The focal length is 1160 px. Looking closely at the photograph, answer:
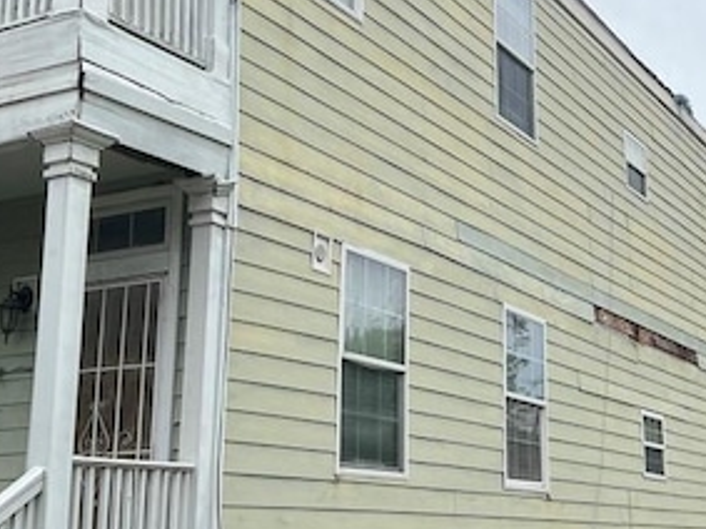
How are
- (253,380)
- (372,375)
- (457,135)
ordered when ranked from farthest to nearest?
(457,135)
(372,375)
(253,380)

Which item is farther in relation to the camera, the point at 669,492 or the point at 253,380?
the point at 669,492

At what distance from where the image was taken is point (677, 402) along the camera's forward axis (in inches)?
523

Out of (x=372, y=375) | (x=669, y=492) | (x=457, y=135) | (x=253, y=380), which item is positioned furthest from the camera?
(x=669, y=492)

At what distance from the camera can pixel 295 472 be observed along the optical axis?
22.9 feet

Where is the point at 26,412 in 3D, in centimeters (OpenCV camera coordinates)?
(-202, 91, 722)

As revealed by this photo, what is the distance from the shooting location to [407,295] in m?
8.37

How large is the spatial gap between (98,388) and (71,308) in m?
1.48

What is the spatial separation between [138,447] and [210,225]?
1327 mm

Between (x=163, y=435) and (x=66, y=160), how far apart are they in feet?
5.49

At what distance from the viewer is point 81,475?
567 cm

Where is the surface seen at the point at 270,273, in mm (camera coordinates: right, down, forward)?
(-492, 49, 6953)

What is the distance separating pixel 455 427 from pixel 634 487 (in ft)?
12.4

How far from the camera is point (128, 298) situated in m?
6.89

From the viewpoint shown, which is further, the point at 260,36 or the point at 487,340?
the point at 487,340

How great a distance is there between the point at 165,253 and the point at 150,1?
1447 mm

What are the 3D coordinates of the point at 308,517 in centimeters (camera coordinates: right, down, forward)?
(-27, 153, 704)

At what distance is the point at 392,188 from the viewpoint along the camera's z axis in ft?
27.5

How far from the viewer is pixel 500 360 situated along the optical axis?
9.54 meters

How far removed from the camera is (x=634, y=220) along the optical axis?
1281cm

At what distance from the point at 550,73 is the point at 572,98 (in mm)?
550

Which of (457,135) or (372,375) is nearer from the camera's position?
(372,375)

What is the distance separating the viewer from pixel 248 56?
7.00m
